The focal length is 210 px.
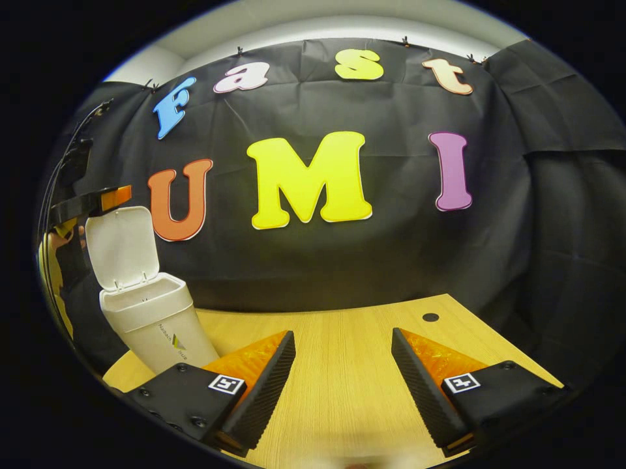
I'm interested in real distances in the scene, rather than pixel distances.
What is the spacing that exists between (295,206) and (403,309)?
0.531m

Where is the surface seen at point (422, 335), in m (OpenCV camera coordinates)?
(0.296, 0.323, 0.464)

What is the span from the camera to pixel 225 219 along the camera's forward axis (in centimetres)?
64.5

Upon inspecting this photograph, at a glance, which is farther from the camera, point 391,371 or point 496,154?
point 496,154

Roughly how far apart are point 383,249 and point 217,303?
638 mm

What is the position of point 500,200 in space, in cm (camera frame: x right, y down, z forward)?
(73.1, -16.6, 57.2)

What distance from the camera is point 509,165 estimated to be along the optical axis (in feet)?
1.759

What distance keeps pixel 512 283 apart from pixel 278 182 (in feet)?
3.687

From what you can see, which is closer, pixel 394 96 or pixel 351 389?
pixel 351 389

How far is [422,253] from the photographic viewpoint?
0.628 metres

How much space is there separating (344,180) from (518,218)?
774 millimetres

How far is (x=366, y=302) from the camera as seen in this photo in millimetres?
677

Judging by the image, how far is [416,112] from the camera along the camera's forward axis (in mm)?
570

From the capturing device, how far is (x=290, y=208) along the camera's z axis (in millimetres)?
621

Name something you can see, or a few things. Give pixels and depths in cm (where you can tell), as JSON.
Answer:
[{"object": "white desktop bin", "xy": [151, 322]}, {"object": "wooden table", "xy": [350, 365], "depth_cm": 40.0}, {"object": "yellow sleeve", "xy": [50, 260]}]

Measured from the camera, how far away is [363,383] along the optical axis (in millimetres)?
327

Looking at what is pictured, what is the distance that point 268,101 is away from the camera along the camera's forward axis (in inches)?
24.05
